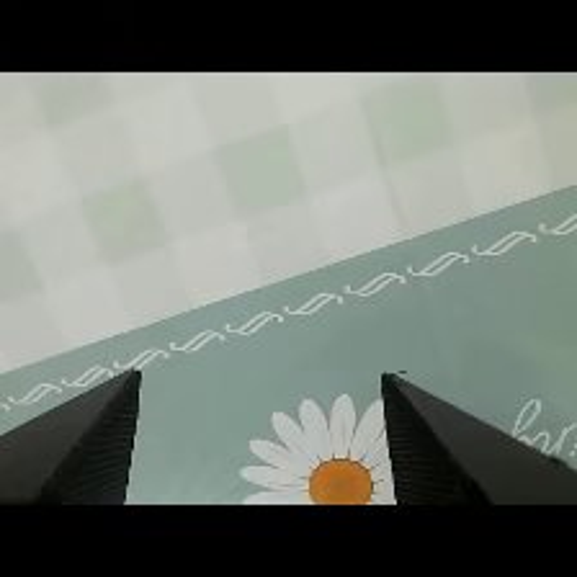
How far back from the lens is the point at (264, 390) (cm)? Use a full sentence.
Looking through the camera, the point at (264, 390) is about 35.2 cm away.
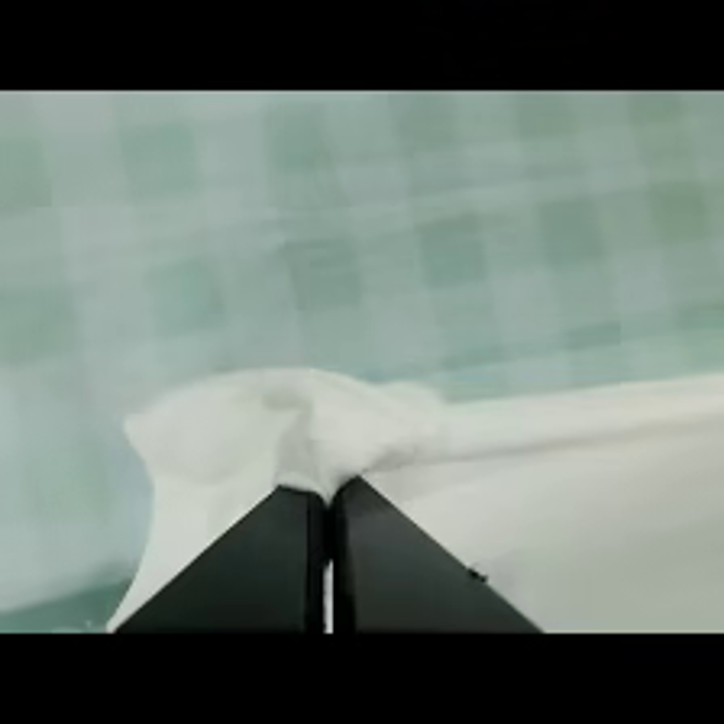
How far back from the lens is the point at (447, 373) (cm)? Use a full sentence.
Looking through the camera, the point at (447, 373) is about 44.2 cm away.
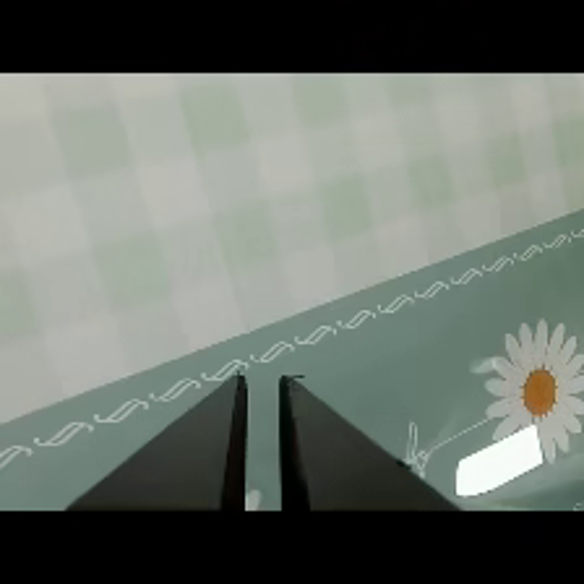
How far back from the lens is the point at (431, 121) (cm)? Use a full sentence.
Looking through the camera, the point at (431, 121) is about 45.9 cm away.
